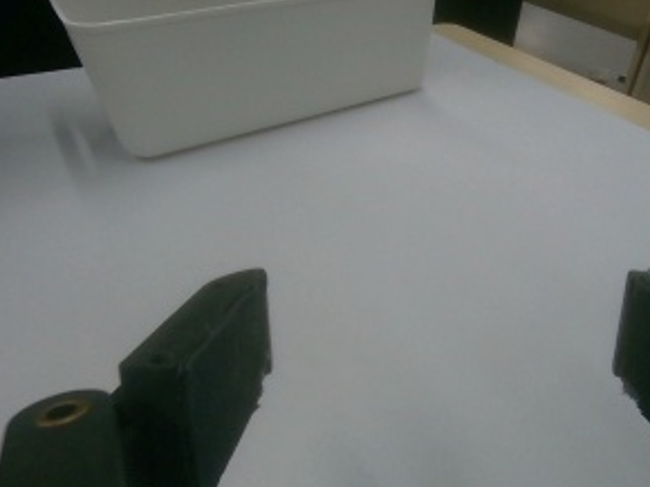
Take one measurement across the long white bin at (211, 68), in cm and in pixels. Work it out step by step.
Real size: about 25.4 cm
Edge pixels: (90, 76), (422, 76)
Size in the image = 422 - 90 = 332 px
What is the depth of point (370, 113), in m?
0.416
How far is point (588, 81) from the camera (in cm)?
53.7
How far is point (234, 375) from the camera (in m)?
0.078
